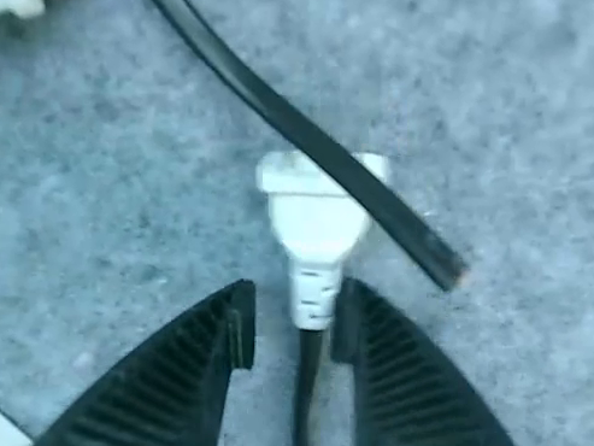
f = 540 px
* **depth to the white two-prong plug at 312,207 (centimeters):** 10.4
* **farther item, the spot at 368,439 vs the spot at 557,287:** spot at 557,287
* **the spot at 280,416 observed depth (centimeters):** 14.3
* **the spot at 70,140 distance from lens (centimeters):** 11.4
